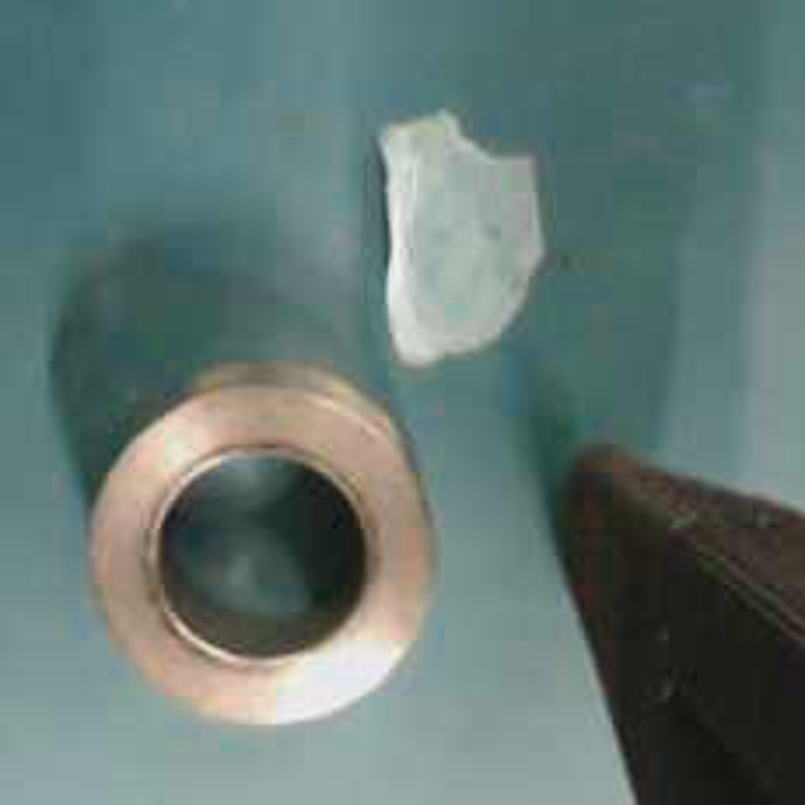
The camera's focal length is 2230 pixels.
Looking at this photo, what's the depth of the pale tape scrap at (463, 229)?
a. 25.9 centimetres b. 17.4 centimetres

b. 17.4 centimetres

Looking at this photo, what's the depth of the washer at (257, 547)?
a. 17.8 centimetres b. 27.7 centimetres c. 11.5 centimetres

a. 17.8 centimetres

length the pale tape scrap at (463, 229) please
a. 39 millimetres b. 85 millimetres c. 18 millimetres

c. 18 millimetres

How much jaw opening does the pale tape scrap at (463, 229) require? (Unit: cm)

1.2 centimetres

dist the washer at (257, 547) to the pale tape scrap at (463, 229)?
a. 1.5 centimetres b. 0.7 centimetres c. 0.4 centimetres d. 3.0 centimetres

d. 3.0 centimetres

